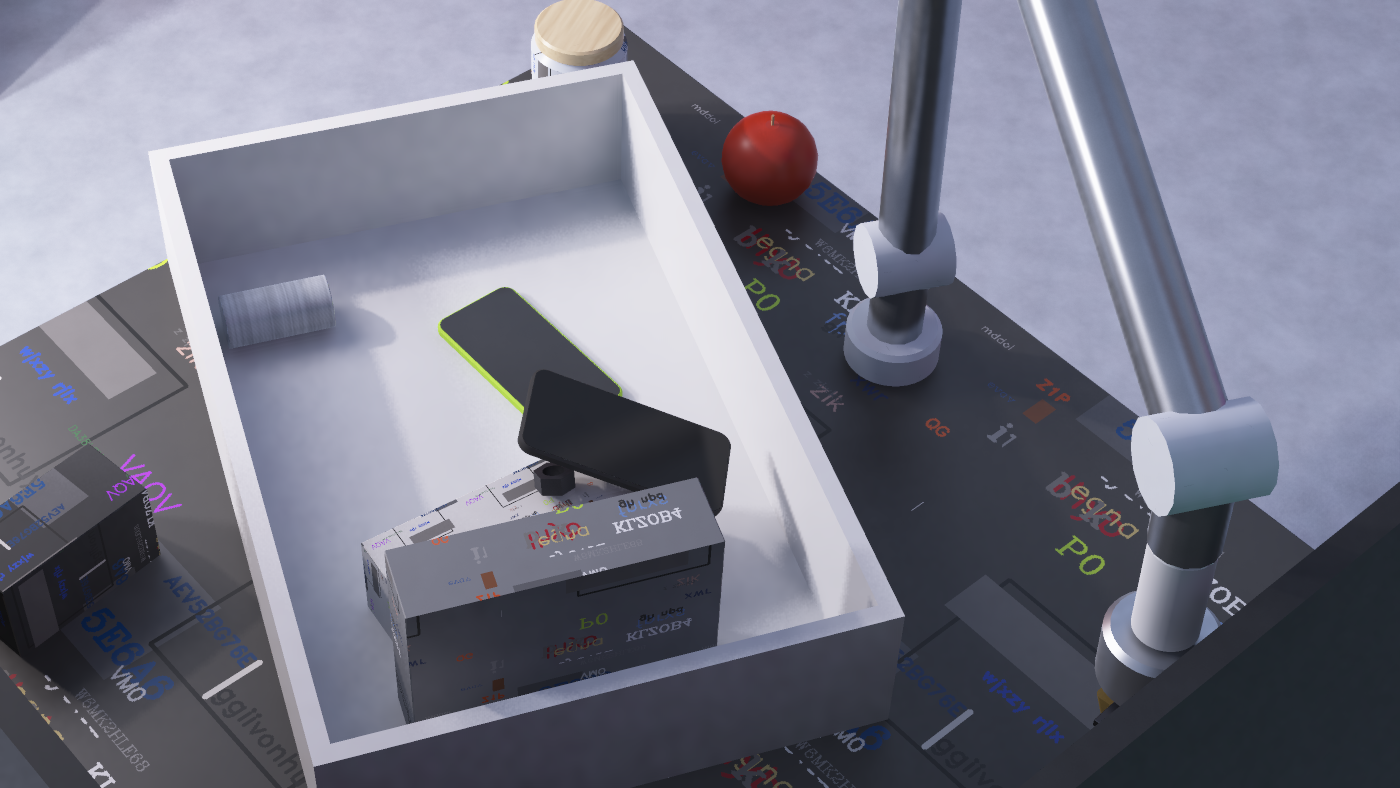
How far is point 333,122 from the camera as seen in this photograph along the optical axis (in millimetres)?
1893

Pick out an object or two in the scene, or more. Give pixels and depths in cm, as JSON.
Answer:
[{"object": "box", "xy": [554, 598], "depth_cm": 153.7}, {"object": "nut", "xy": [553, 480], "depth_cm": 167.6}]

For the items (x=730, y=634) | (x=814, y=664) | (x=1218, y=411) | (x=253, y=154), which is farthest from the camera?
(x=253, y=154)

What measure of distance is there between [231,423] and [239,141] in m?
0.300

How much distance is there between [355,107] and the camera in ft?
10.018

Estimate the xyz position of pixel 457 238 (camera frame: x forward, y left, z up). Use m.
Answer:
(1.977, 0.202, 0.130)

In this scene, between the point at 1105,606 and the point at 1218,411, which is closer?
the point at 1218,411

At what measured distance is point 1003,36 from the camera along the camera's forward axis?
3.198 metres

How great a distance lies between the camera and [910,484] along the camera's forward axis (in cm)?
181.6

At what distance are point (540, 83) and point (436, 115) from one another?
0.295 feet

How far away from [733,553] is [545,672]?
0.722ft

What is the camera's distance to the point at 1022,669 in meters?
1.702

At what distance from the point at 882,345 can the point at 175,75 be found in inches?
59.79

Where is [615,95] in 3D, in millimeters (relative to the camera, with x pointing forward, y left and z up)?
(1962, 70, 247)

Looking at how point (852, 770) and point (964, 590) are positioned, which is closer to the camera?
point (852, 770)

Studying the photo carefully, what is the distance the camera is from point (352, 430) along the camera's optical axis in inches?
72.01

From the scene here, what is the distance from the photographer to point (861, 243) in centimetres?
182.1

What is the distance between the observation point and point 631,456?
170.3 centimetres
